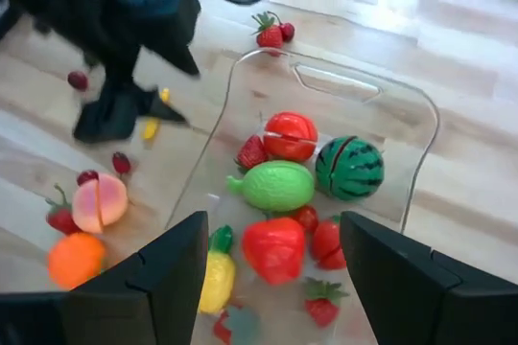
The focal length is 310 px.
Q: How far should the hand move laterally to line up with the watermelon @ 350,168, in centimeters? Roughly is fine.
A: About 7 centimeters right.
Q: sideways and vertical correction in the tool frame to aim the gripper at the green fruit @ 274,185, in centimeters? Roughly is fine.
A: Go 1 centimeter right and 6 centimeters down.
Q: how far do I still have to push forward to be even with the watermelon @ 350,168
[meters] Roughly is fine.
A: Around 0.15 meters forward.
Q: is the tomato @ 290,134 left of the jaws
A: No
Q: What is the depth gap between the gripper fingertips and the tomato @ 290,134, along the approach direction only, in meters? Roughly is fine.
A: Something like 0.20 meters.
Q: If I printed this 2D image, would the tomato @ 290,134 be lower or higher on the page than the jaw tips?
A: In the 2D image, the tomato @ 290,134 appears higher than the jaw tips.
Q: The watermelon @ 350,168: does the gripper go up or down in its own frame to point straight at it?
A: It's down.
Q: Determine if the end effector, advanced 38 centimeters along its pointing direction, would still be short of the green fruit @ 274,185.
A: No
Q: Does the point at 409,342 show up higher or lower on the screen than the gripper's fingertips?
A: The point at 409,342 is lower in the photo.
